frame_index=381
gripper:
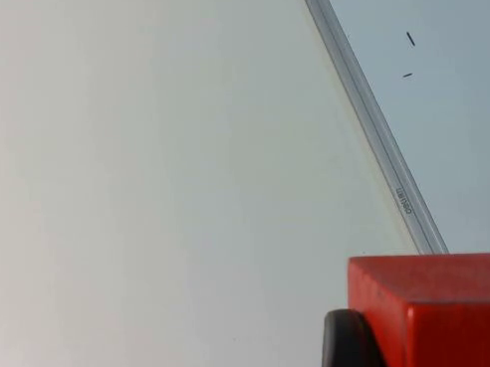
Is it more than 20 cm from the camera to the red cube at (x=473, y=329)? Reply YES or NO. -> NO
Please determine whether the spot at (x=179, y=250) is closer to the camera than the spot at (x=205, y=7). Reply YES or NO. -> YES
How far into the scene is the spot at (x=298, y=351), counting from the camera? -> approximately 40.2 cm
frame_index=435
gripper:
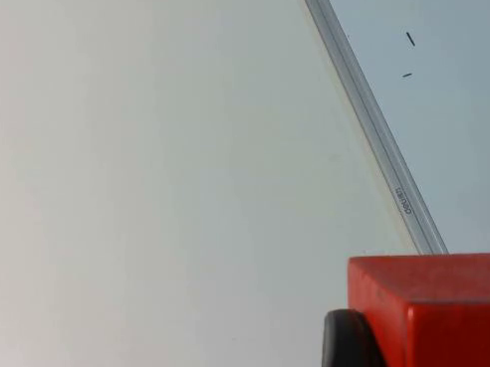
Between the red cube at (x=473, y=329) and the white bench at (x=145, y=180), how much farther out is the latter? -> approximately 37.9 cm
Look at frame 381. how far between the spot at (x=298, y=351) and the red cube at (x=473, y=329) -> approximately 32.0 cm
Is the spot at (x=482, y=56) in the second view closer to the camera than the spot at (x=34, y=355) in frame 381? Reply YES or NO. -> NO
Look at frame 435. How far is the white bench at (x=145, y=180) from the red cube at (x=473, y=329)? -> approximately 39.6 cm
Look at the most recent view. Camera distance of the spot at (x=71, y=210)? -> approximately 46.6 cm
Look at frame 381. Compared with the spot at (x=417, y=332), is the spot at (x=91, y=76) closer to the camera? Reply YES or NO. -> NO
